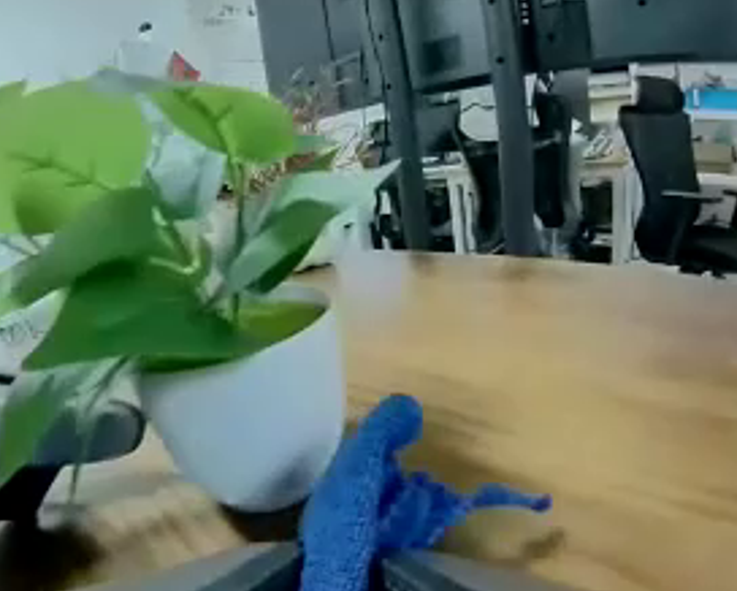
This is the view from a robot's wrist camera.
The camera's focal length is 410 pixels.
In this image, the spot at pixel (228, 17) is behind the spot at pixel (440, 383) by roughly 152.4 cm.
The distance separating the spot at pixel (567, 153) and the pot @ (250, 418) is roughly 167.0 cm.
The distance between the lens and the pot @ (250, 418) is 14.9 cm.
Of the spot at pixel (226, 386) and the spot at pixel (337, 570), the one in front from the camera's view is the spot at pixel (337, 570).
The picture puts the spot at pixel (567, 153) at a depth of 147.8 cm.
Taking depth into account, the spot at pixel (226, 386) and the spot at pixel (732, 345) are 32.0 cm apart.
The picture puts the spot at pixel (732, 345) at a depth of 23.1 cm.
